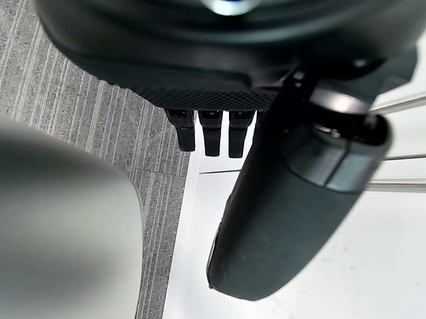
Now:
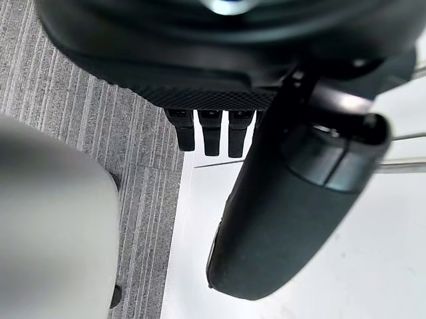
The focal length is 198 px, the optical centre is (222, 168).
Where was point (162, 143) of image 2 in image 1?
[168, 148]
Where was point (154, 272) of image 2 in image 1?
[156, 277]
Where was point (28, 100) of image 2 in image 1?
[39, 104]
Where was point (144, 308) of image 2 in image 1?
[146, 312]
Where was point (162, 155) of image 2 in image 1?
[167, 160]
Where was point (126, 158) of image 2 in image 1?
[133, 162]
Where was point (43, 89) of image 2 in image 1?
[54, 93]
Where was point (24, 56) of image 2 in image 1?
[37, 60]
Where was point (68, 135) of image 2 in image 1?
[77, 139]
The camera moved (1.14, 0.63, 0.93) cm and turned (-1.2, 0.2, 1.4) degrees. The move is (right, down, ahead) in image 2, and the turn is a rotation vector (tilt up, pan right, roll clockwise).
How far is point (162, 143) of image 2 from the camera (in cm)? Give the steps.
Match in image 1: (168, 148)
Lens distortion: small
Corrected for the turn = (168, 148) rotated by (1.2, -0.2, -1.4) degrees = (167, 145)
Shift in x = 167 - 162 = 5 px, too small to triangulate
Estimated depth ≈ 60.7 cm
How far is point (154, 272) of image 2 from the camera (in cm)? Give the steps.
Match in image 1: (156, 277)
Lens distortion: small
Corrected for the turn = (156, 277) rotated by (1.2, -0.2, -1.4) degrees = (159, 273)
Shift in x = 159 - 154 = 5 px, too small to triangulate
Estimated depth ≈ 59.2 cm
